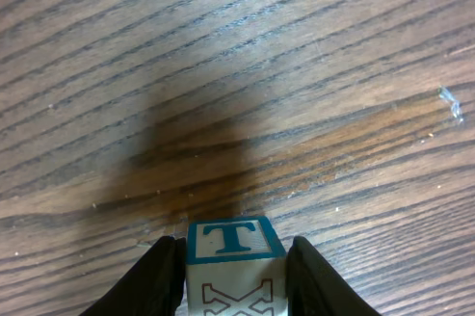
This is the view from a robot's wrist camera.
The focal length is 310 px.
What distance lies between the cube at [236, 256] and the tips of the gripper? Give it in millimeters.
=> 5mm
